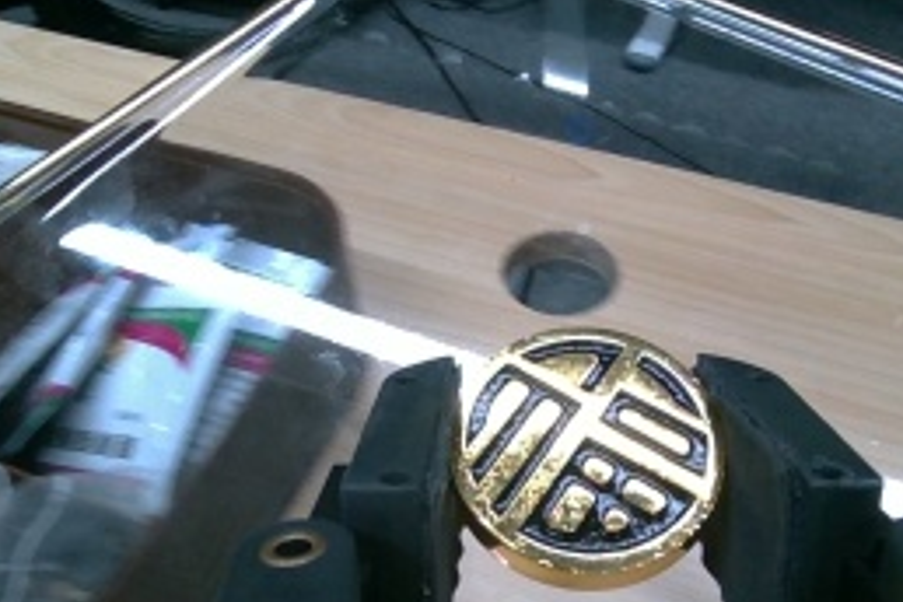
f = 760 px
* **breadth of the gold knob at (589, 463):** 2.9 centimeters.
